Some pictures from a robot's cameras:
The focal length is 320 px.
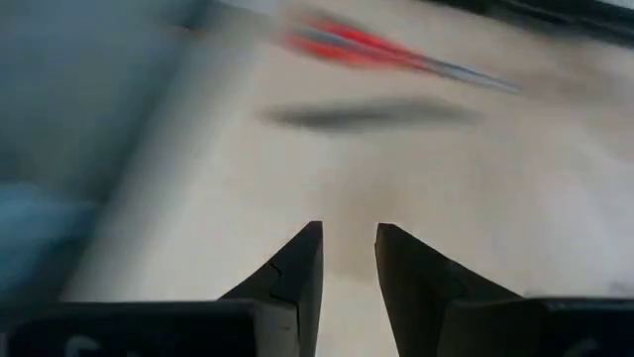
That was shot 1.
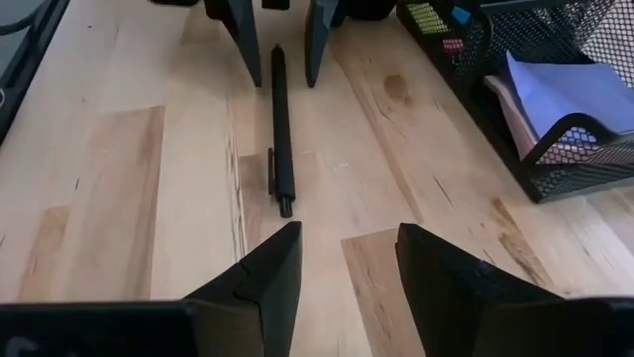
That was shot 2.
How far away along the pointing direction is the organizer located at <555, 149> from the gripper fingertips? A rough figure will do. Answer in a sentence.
Projected onto the approach axis, the distance from the fingertips to the organizer located at <555, 149> comes to 6 cm.
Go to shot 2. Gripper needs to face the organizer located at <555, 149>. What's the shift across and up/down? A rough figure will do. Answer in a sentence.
Getting the TCP in line with the organizer located at <555, 149> takes 11 cm to the right and 1 cm up.
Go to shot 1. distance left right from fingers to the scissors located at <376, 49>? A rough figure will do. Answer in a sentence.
Measured sideways from the fingers, the position of the scissors located at <376, 49> is 4 cm to the right.
